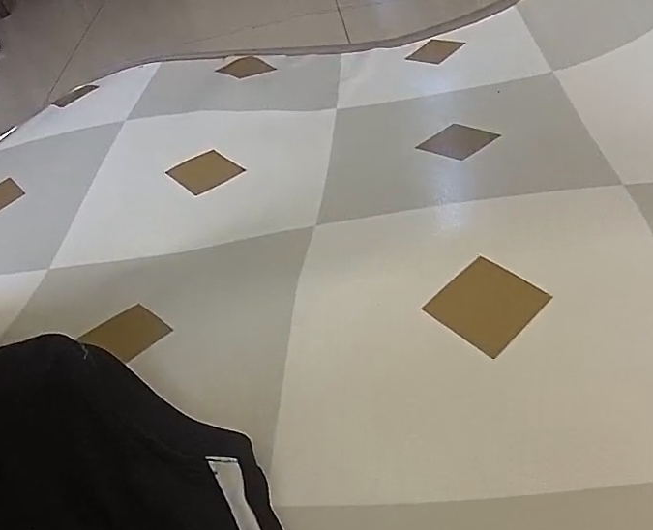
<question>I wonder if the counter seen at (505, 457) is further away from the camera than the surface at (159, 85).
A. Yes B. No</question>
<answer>B. No</answer>
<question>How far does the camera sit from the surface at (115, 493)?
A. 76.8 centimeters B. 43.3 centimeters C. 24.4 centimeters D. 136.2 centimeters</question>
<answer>C. 24.4 centimeters</answer>
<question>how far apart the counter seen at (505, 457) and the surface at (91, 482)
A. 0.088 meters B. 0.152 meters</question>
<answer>B. 0.152 meters</answer>
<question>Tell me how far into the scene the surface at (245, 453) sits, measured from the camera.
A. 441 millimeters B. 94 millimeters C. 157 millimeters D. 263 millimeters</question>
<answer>D. 263 millimeters</answer>
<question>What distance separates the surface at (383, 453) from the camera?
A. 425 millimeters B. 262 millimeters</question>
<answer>B. 262 millimeters</answer>
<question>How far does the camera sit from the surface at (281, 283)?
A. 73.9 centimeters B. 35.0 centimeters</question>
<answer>B. 35.0 centimeters</answer>
